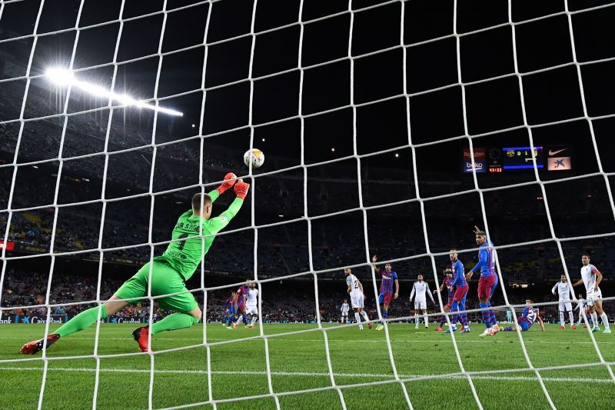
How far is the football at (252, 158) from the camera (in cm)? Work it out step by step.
Edges: (243, 158), (264, 158)
Physical size: about 20.7 cm
Size in the image = 264 - 243 = 21 px
Focal length: about 500 px
Depth = focal length * physical size / size in the image = 500 * 20.7 / 21 = 492.9 cm
